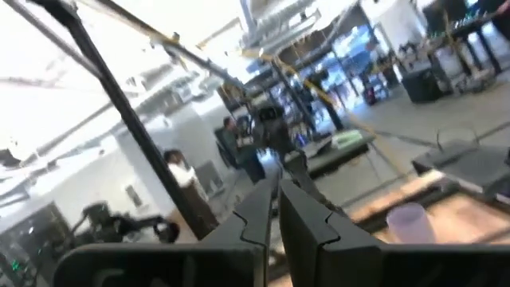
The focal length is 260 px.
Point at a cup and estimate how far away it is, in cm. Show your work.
Position in the image: (409, 226)
Edges: (392, 233), (428, 220)
Span in the image = sqrt((428 - 392)^2 + (233 - 220)^2) = 38 px
Real span: about 7.3 cm
Distance from the camera = focal length * real span / span in the image = 260 * 7.3 / 38 = 49.9 cm
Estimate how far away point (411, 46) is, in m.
4.672
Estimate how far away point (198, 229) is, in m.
0.801
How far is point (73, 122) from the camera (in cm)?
415.4
